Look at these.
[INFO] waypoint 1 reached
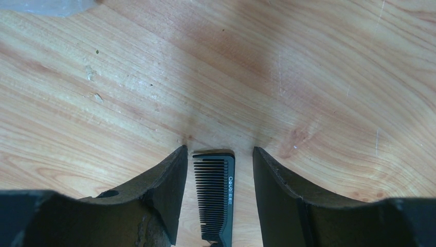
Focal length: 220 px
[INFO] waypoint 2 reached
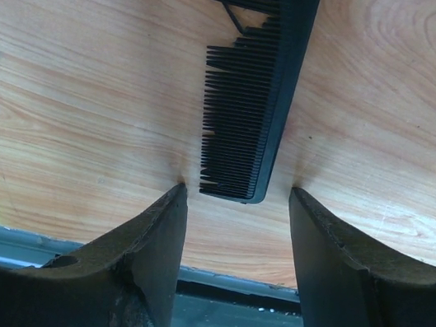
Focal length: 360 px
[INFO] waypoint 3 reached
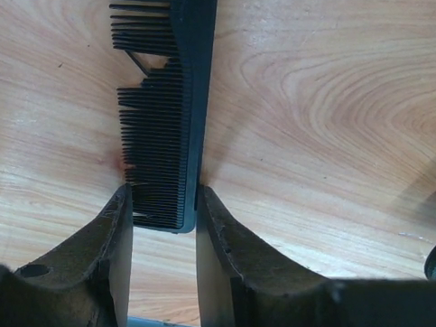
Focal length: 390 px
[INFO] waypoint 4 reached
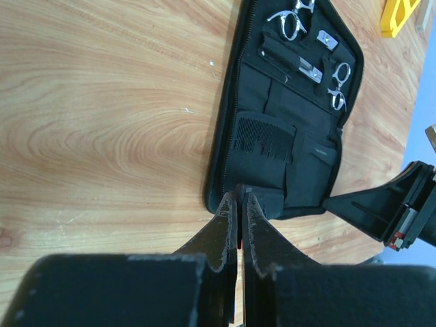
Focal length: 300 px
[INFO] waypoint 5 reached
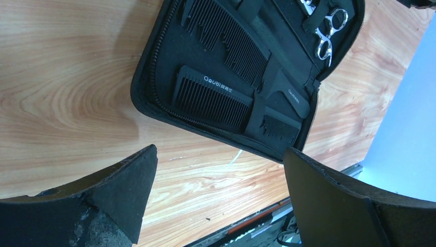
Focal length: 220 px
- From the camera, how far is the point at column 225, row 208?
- 0.270 metres
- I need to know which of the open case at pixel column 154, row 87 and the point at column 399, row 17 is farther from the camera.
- the point at column 399, row 17
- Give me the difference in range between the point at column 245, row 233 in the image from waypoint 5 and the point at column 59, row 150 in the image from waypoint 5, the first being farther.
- 0.205 metres
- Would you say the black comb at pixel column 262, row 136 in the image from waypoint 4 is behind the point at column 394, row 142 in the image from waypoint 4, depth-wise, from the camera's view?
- nope
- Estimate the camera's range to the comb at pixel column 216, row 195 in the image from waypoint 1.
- 0.169 metres
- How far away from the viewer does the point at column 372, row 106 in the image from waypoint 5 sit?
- 0.485 metres
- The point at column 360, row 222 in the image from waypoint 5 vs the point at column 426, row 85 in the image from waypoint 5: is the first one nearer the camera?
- yep
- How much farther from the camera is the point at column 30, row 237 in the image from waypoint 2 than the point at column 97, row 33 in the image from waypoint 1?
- 0.093 metres
